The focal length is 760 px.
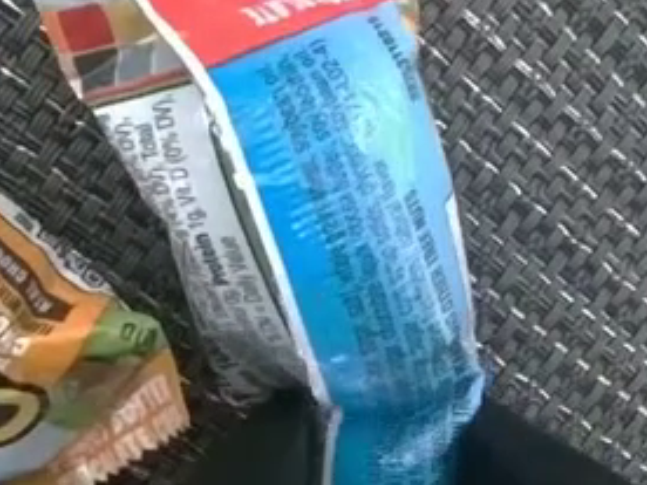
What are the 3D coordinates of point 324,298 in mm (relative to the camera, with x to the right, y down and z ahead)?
(0, 6, 85)

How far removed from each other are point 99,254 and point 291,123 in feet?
0.114

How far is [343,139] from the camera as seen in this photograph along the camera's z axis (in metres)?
0.083

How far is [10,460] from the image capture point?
8.6 cm

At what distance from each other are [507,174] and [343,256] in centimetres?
4.1

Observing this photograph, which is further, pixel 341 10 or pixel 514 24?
pixel 514 24

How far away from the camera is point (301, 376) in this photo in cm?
9.4

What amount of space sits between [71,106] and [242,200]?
1.13 inches

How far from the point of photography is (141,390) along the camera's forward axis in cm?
8.7

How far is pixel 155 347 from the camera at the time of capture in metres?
0.085

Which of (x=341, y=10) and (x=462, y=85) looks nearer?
(x=341, y=10)

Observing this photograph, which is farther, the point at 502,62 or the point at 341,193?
the point at 502,62

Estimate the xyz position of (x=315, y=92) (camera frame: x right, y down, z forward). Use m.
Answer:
(-0.001, -0.016, 0.083)

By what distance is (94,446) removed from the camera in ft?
0.294

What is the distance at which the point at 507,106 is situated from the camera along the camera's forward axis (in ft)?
0.368

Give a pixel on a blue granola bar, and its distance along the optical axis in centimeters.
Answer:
[350, 214], 8.4 centimeters

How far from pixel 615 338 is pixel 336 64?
0.234 ft

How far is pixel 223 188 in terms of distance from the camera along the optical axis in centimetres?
8.4
